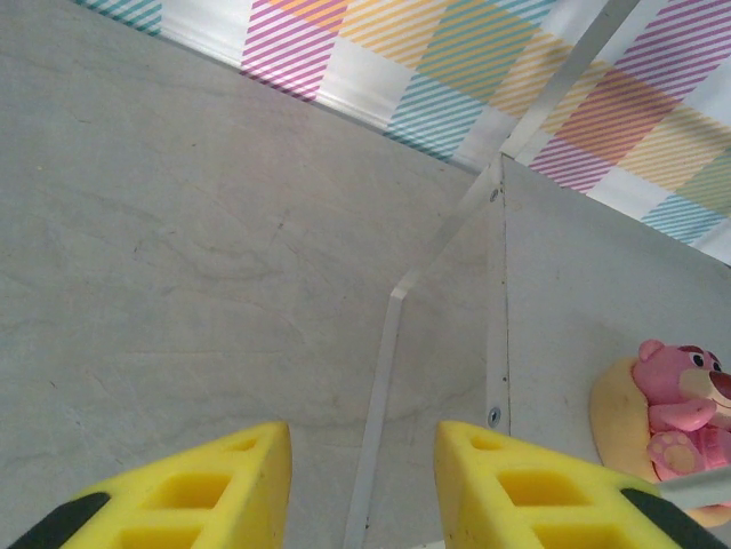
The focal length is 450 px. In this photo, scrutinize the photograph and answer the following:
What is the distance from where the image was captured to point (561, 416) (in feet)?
0.55

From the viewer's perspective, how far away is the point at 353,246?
1.324 feet

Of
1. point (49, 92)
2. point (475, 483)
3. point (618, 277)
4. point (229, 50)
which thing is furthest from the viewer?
point (229, 50)

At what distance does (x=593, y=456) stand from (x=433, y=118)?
0.42 m

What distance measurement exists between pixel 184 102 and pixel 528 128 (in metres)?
0.33

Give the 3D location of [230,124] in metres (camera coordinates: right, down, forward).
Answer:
(-0.125, -0.148, 0.435)

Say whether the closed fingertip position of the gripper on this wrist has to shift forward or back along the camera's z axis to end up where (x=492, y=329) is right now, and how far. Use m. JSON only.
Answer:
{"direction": "forward", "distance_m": 0.101}

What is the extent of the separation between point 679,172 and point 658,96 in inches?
4.31

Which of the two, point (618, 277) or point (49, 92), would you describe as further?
point (49, 92)

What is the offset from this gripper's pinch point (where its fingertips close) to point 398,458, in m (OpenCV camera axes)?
(0.026, 0.090, 0.215)

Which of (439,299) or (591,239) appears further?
(439,299)

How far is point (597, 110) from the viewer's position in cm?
47.8

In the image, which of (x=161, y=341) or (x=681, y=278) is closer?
(x=681, y=278)

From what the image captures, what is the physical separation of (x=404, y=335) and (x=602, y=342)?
0.18 metres

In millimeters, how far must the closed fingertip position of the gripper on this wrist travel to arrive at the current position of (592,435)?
119

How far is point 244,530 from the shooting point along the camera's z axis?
6.0 cm

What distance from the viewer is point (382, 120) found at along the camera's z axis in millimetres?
519

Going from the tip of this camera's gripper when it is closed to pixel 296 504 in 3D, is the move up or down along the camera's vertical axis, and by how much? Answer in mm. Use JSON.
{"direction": "down", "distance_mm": 102}

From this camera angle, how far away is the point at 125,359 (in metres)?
0.28

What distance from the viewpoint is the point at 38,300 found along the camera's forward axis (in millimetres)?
279

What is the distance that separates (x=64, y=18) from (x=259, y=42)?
186mm

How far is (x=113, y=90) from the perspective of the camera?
1.323 ft

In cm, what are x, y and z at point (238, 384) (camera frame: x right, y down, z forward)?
(-8.0, 7.2, 29.6)

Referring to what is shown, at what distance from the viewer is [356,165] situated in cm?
47.1

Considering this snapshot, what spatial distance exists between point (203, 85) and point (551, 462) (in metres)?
0.48

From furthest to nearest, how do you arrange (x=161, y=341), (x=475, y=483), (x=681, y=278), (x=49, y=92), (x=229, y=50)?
(x=229, y=50), (x=49, y=92), (x=161, y=341), (x=681, y=278), (x=475, y=483)

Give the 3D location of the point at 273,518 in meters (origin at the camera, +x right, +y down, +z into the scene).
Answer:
(-0.015, 0.042, 0.076)
